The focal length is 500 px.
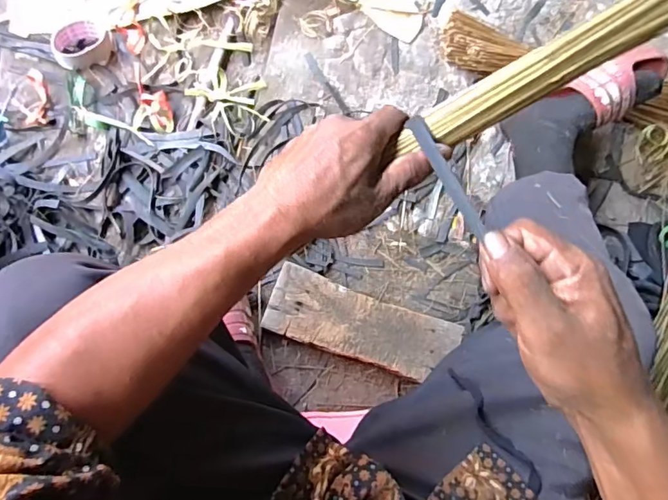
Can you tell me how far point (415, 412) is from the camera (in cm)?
55.0

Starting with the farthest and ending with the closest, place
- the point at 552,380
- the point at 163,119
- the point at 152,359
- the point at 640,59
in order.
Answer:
the point at 163,119
the point at 640,59
the point at 152,359
the point at 552,380

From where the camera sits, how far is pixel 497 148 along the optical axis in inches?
34.69

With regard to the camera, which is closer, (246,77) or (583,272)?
(583,272)

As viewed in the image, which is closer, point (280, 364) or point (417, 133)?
point (417, 133)

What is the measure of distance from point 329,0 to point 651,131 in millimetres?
630

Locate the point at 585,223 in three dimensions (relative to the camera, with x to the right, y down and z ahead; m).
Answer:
(0.352, -0.037, 0.699)

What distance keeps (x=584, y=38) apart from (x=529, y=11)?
0.633 meters

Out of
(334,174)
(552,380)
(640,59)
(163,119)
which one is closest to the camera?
(552,380)

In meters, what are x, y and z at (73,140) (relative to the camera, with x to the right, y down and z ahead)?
(-0.458, -0.193, 0.878)

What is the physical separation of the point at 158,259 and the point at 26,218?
0.641 m

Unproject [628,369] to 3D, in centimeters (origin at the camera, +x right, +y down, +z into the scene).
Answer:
(16.3, 6.6, 27.5)

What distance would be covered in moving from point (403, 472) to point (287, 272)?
0.353 meters

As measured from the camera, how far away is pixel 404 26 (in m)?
0.865

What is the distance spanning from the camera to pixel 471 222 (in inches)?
12.78

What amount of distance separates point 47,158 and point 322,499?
75.5cm

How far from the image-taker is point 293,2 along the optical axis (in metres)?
0.894

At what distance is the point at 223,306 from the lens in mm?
341

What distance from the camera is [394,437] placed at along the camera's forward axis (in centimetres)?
52.9

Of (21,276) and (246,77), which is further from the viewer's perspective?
(246,77)

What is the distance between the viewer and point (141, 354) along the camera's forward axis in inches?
12.31

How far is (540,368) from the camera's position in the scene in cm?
28.3

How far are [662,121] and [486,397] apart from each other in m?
0.680
